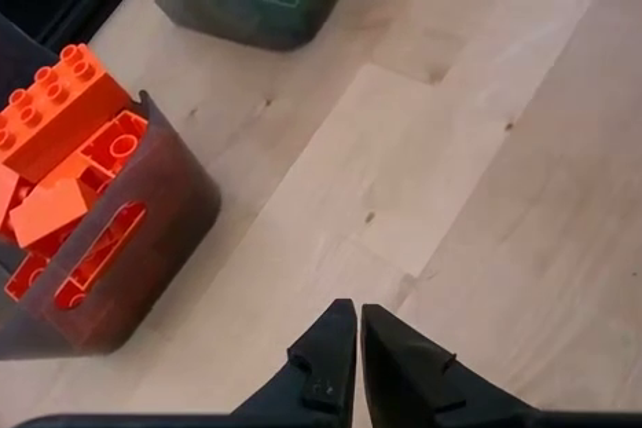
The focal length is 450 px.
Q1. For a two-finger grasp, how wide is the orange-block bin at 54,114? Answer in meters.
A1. approximately 0.036 meters

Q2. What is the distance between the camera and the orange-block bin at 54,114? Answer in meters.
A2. approximately 0.202 meters

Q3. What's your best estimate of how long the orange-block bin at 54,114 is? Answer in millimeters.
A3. approximately 63 millimeters

